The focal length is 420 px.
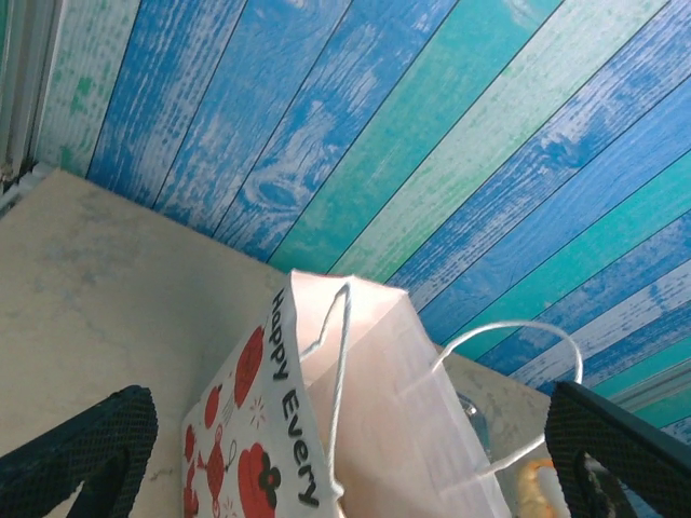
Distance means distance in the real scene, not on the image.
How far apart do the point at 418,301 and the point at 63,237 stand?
21.34 inches

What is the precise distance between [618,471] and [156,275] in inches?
21.74

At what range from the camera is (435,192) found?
2.012 ft

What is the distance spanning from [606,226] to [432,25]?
412mm

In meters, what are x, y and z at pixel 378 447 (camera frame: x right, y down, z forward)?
(0.026, 0.160, 0.358)

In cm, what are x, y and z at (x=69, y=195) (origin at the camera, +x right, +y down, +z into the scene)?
(-36.0, -8.2, 54.0)

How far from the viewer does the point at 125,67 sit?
496 mm

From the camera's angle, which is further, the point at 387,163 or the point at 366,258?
the point at 366,258

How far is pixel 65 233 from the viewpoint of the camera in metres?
0.50

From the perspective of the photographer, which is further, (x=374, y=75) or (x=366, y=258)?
(x=366, y=258)

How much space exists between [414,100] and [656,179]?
375 mm

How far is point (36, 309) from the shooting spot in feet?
1.41

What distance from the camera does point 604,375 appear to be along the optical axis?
89.8 cm

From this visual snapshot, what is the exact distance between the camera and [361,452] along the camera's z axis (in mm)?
372

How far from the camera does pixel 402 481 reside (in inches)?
13.09

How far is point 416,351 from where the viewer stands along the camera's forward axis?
336mm

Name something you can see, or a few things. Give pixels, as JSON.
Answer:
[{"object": "cord handles", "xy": [512, 324]}]

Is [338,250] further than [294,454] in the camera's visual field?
Yes
